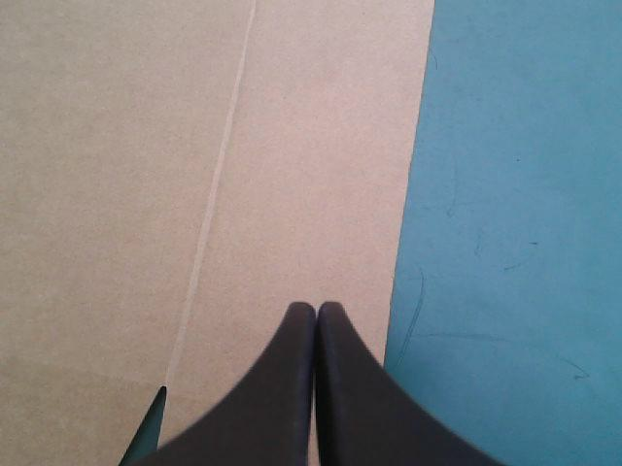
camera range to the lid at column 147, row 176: 259 millimeters.
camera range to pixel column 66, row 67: 275 millimeters.
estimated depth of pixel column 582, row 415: 222 millimeters.
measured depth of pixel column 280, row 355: 91 millimeters.
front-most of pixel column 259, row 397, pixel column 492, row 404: Pixel column 259, row 397.
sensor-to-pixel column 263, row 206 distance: 251 millimeters.
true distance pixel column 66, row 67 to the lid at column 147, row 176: 82 millimeters.
